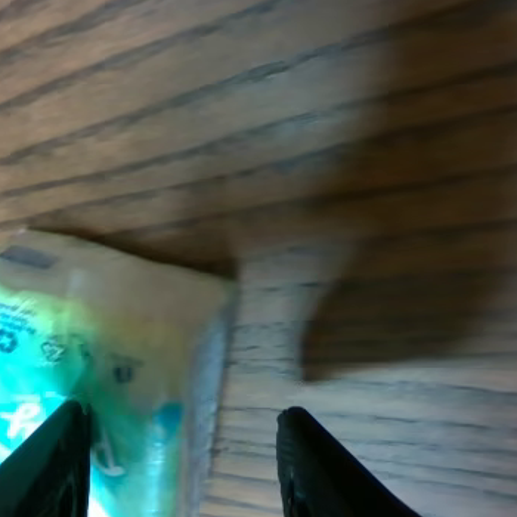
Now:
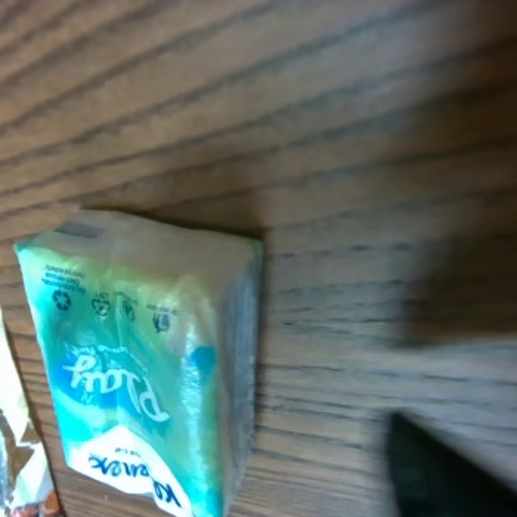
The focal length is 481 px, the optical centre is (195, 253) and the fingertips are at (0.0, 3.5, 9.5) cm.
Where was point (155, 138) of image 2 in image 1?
[91, 162]
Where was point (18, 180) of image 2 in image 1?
out of view
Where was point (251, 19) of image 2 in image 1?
[196, 40]
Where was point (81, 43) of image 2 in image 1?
[9, 55]
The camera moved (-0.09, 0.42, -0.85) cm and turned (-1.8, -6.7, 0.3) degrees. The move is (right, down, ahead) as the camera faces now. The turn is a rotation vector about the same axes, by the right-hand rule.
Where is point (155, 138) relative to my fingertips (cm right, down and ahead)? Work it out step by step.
Same point in image 1: (91, 162)
Lens distortion: small
Corrected for the turn = (91, 162) rotated by (1.8, 6.7, -0.3) degrees = (148, 148)
Disparity in y = 148 − 138 = 10 px
Pixels from centre = 148 − 253 = -105 px
Depth = (focal length × move down − pixels from centre × move ahead) ÷ disparity = (481 × 0.42 − (-105) × (-0.85)) ÷ 10 = (202.02 − 89.25) ÷ 10 = 112.77 ÷ 10 = 11.3 cm
Right of the camera = (x − centre x) × depth ÷ focal length = (155 − 195) × 11.3 ÷ 481 = -0.9 cm
Down from the camera = (y − centre y) × depth ÷ focal length = (138 − 253) × 11.3 ÷ 481 = -2.7 cm
From the fingertips = (right, down, depth) − fingertips = (-0.9, -2.7, 11.3) − (0.0, 3.5, 9.5) = (-0.9, -6.2, 1.8) cm
Between the fingers? no
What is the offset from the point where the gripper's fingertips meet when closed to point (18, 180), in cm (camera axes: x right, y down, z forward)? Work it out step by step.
Same point in image 1: out of view, so can't triangulate
Estimated depth ≈ 13.3 cm
Right of the camera = (x − centre x) × depth ÷ focal length = (18 − 195) × 13.3 ÷ 481 = -4.9 cm
Down from the camera = (y − centre y) × depth ÷ focal length = (180 − 253) × 13.3 ÷ 481 = -2.0 cm
From the fingertips = (right, down, depth) − fingertips = (-4.9, -2.0, 13.3) − (0.0, 3.5, 9.5) = (-4.9, -5.5, 3.8) cm
Between the fingers? no
